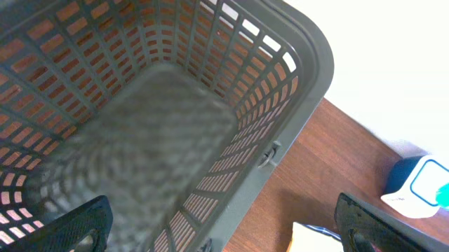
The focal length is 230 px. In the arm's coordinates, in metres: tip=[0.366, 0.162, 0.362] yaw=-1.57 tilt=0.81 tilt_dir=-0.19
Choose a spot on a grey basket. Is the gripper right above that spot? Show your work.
Grey basket: pixel (163, 91)
Spot straight below the gripper: (188, 205)
Gap right in the picture: about -0.063 m
Gap up in the picture: about 0.224 m
Picture right, in the arm's axes = (cos(yaw), sin(yaw)) = (cos(-1.57), sin(-1.57)) = (0.001, -1.000)
Picture up, in the arm's axes = (-sin(yaw), cos(yaw)) = (1.000, 0.001)
Move = gap right * picture right + gap up * picture up = -0.063 * (0.001, -1.000) + 0.224 * (1.000, 0.001) = (0.224, 0.063) m
Target = tip + move = (0.366, 0.162) + (0.224, 0.063) = (0.590, 0.225) m
Length of the move = sqrt(0.224^2 + 0.063^2) = 0.233 m
Lined up (within 0.02 m)? 0.233 >= 0.02, so no
